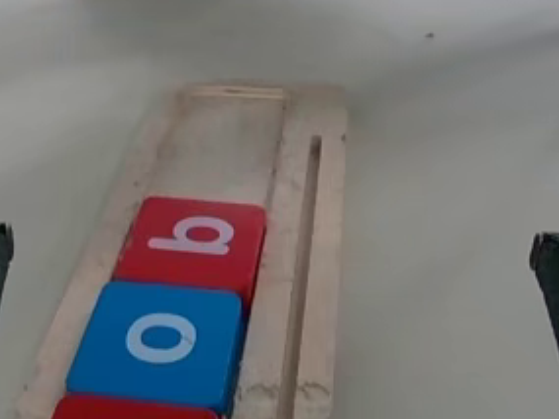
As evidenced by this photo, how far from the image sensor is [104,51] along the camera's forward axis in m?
0.28

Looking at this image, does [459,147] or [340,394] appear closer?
[340,394]

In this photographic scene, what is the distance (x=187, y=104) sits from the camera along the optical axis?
0.24 meters

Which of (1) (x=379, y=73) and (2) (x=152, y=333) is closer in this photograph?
(2) (x=152, y=333)

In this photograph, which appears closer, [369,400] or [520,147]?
[369,400]

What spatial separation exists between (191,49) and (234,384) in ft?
0.53

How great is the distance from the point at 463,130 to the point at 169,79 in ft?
0.32

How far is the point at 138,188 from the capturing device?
0.20 metres

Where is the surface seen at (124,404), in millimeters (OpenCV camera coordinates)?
(-28, 35, 139)

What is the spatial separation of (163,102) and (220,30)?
0.200ft

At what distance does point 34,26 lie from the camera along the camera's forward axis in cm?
29.7

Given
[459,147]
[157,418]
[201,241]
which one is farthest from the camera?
[459,147]

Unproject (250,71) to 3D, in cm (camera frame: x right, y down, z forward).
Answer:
(-1.0, -4.8, 26.7)

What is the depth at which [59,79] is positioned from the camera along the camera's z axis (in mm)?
264

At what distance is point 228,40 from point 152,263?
13.6cm

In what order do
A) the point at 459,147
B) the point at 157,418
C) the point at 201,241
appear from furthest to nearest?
the point at 459,147, the point at 201,241, the point at 157,418

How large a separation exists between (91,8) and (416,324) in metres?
0.20

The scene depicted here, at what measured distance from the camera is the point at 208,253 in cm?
17.4

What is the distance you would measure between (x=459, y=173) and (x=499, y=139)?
0.02 m

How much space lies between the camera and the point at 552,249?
0.10m

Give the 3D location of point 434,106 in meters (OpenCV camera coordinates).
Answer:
(0.049, -0.033, 0.252)

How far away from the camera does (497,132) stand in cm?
24.1

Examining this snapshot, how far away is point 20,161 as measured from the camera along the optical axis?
225 mm
